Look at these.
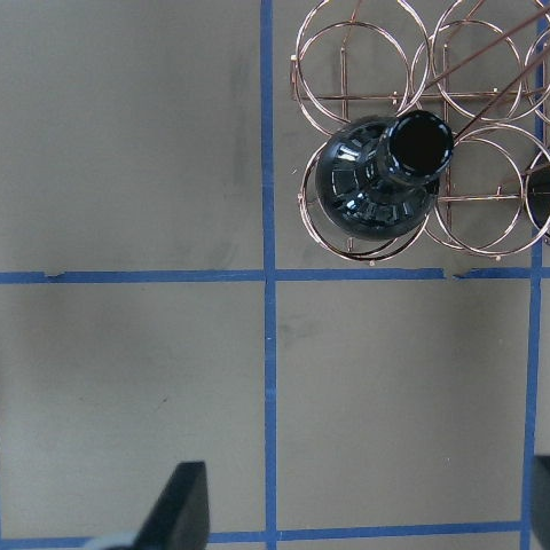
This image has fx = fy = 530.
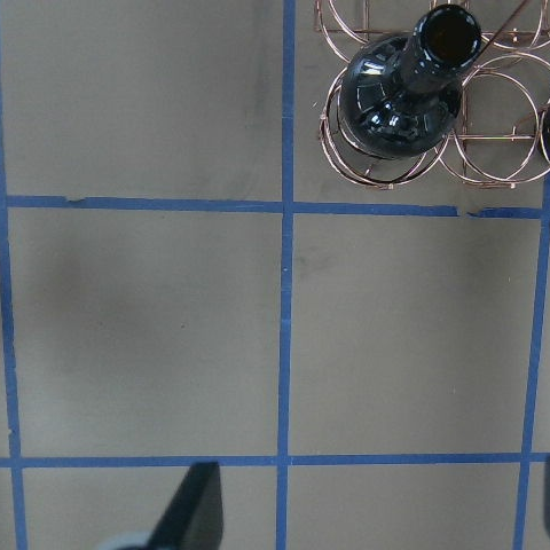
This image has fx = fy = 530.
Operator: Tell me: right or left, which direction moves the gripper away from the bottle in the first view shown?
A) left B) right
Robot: A
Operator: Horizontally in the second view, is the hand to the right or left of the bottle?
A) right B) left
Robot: B
